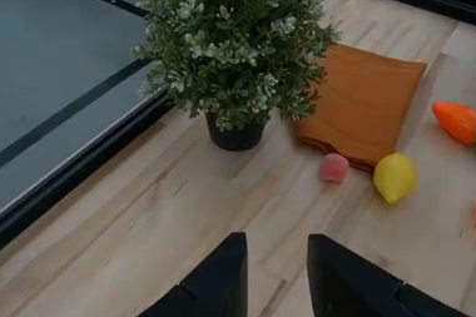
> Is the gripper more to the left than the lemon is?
Yep
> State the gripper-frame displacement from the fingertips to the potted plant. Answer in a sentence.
The potted plant is 1.2 centimeters to the left, 5.6 centimeters up and 26.0 centimeters forward.
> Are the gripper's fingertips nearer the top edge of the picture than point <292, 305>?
Yep.
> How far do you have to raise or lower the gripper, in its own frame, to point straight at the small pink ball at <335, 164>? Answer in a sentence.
The TCP, moving up or down in the gripper's own frame to center on the small pink ball at <335, 164>, needs to go 7.5 centimeters down.
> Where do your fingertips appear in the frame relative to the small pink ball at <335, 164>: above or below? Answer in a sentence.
The fingertips appear below the small pink ball at <335, 164> in the frame.
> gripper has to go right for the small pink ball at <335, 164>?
Yep
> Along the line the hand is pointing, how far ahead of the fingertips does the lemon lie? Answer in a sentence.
The lemon is 30.5 centimeters ahead.
